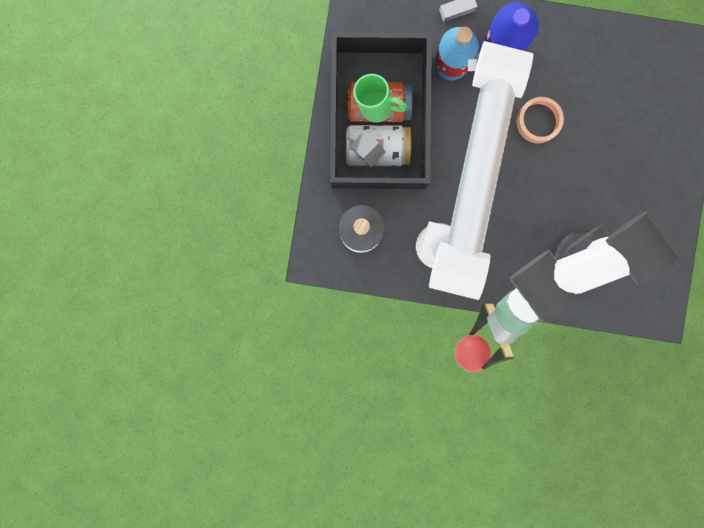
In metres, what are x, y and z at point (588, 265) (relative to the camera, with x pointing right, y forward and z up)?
(0.410, 2.104, -0.003)

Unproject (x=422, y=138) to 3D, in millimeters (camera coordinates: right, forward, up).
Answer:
(148, 2572, 266)

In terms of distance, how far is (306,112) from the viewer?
3.289 m

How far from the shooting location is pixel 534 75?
2598mm

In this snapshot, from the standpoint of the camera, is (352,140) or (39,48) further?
(39,48)

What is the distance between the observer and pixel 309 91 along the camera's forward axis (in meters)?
3.289

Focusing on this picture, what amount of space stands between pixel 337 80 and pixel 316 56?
71.7cm

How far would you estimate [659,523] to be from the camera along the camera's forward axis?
327.6cm

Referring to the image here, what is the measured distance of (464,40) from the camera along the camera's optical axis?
2297 millimetres

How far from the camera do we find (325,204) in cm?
259.6

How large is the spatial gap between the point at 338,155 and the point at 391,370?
87.3 centimetres

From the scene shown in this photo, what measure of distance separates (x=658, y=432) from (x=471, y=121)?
3.836 feet

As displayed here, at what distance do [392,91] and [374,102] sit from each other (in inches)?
1.87

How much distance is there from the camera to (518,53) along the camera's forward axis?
6.282 ft

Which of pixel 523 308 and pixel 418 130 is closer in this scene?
pixel 523 308

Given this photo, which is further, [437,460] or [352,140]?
[437,460]

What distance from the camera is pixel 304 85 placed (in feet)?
10.792
